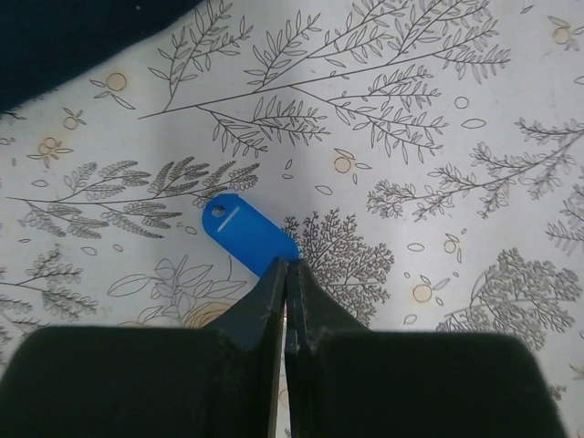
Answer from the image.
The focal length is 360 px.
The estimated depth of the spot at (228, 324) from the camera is 8 centimetres.
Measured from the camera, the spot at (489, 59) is 16 centimetres away.
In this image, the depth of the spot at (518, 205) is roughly 17 centimetres.
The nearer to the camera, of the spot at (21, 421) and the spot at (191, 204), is the spot at (21, 421).
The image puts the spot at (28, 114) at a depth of 15 centimetres.
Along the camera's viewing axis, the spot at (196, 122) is 16 centimetres out.
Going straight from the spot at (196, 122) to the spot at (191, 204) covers 4 centimetres.
